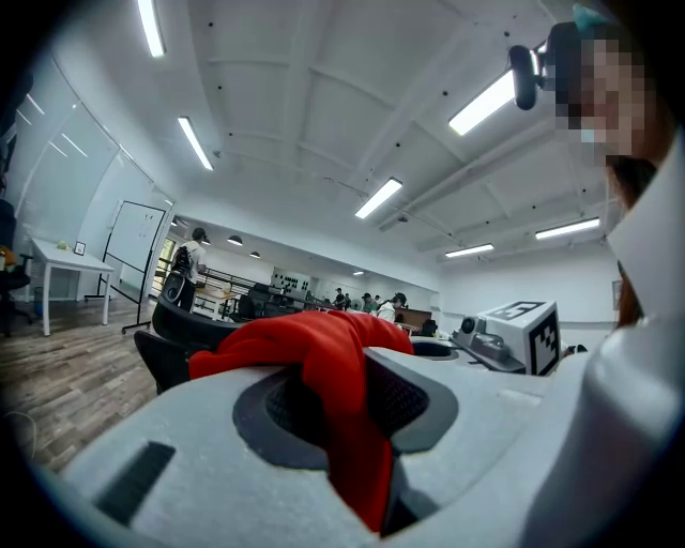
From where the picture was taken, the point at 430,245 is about 4.69 m away.
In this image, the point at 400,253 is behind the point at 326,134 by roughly 2.58 m.
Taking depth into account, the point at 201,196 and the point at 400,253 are 6.00 m apart.
